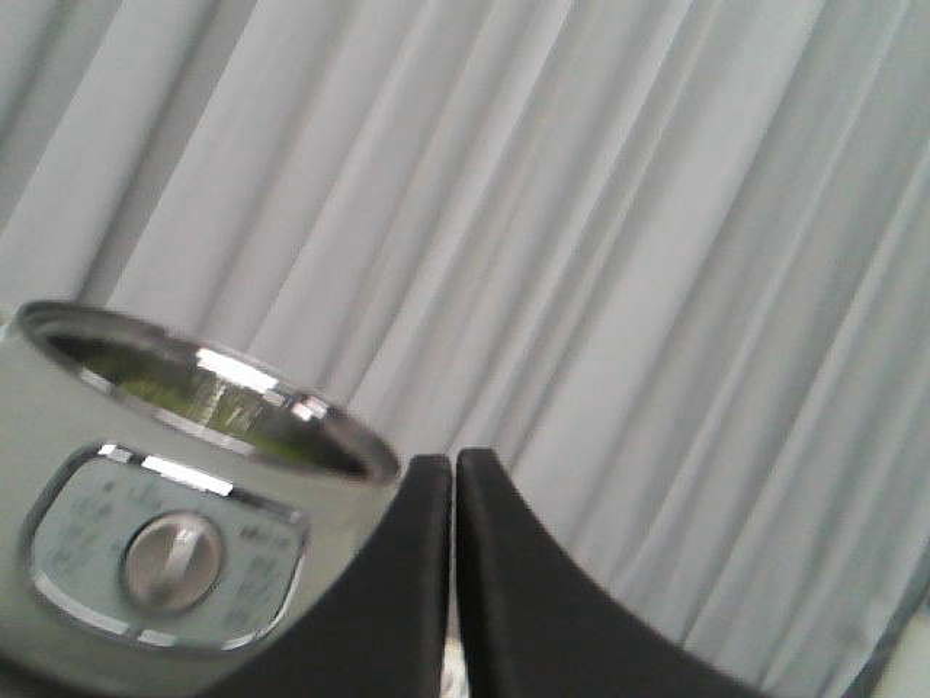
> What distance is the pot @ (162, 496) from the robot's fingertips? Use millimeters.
237 mm away.
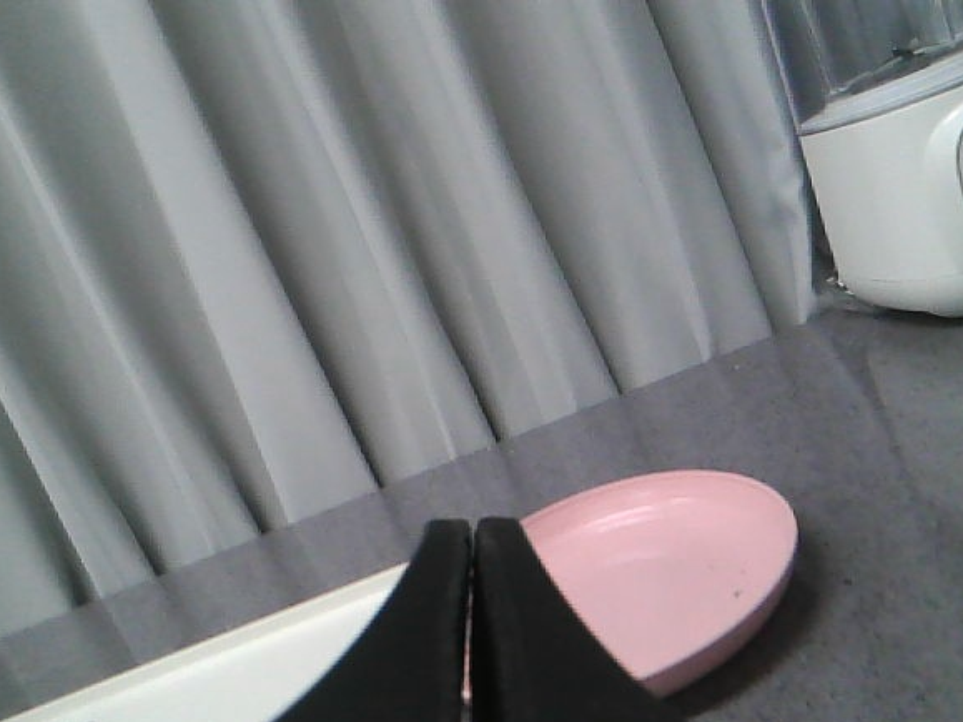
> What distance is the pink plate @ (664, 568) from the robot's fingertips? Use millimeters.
345 mm away.
